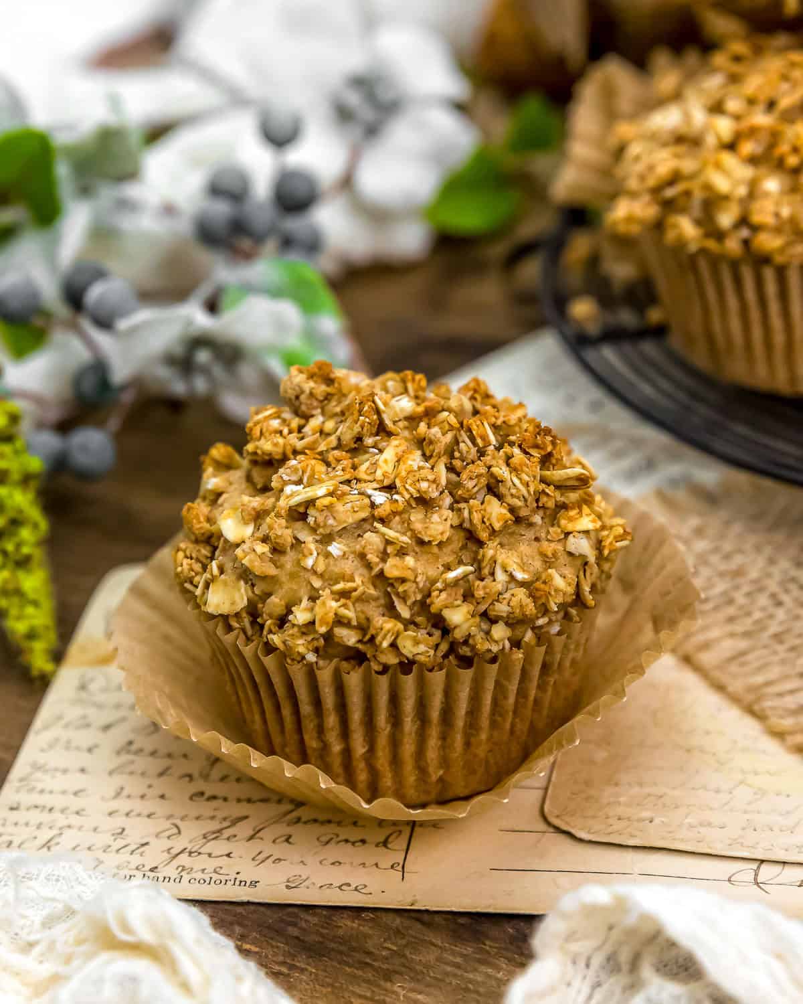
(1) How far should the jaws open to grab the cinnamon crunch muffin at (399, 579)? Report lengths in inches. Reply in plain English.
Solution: It measures about 2.9 inches.
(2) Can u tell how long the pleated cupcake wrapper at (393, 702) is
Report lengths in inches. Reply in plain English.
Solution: 3.9 inches, roughly.
